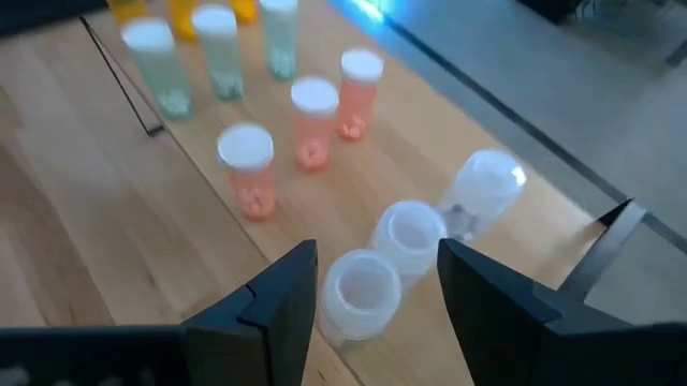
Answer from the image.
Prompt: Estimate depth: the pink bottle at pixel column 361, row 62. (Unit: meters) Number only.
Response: 0.213

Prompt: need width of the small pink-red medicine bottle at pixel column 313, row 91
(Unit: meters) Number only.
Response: 0.023

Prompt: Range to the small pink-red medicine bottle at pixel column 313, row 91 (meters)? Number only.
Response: 0.195

